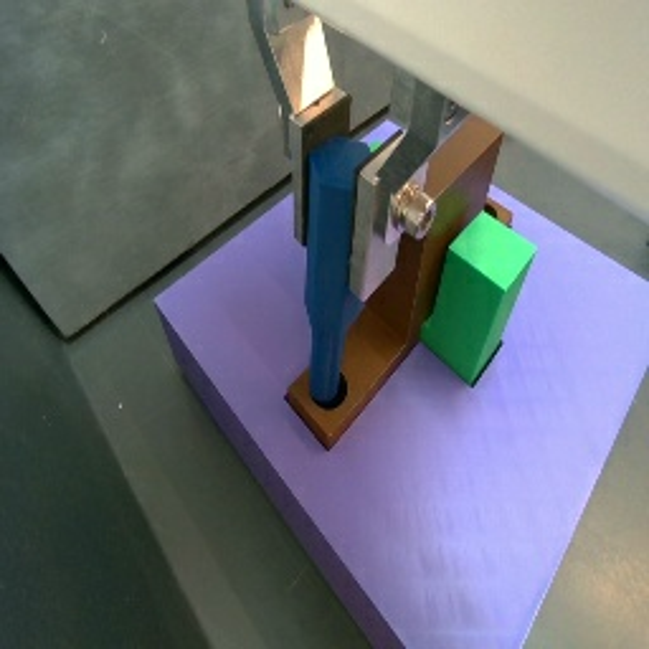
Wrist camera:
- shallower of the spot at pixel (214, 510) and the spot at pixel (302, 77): The spot at pixel (302, 77).
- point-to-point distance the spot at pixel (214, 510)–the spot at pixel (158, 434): 58 mm.
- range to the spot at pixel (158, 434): 262 mm.
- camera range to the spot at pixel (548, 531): 174 mm.
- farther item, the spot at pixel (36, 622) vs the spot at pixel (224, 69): The spot at pixel (224, 69).
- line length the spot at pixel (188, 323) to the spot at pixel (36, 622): 134 mm.
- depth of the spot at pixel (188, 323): 237 mm.
